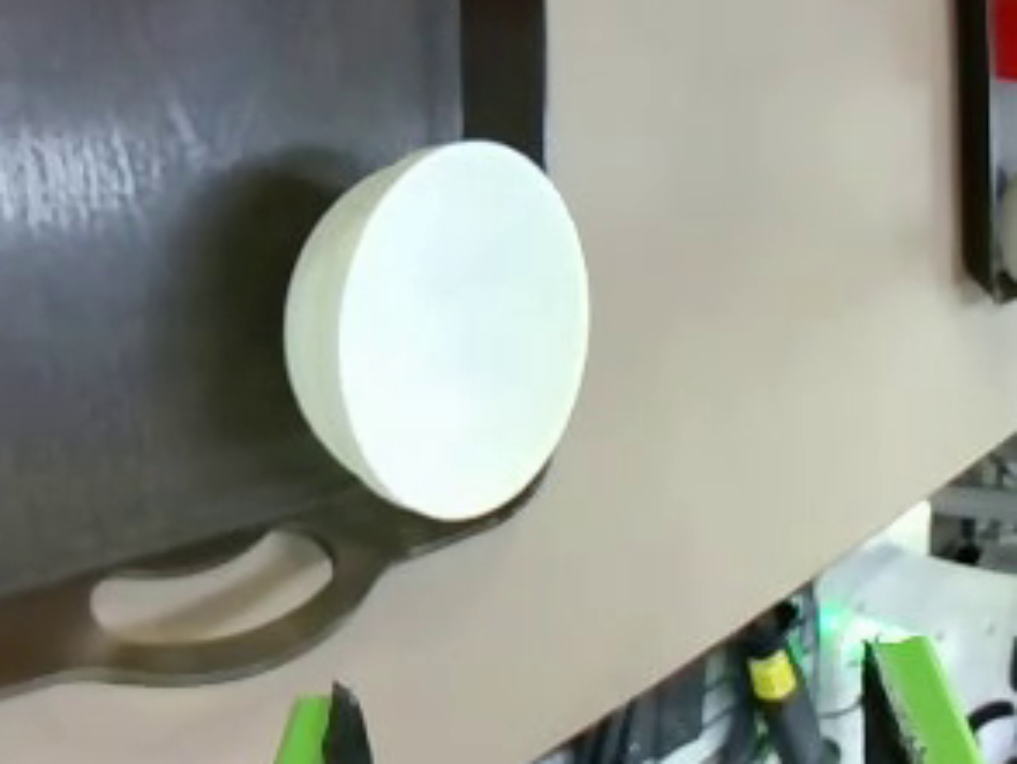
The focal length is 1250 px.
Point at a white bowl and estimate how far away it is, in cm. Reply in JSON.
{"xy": [441, 333], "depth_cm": 38.1}
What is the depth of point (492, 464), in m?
0.396
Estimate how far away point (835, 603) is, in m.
1.076
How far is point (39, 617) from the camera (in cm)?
32.7
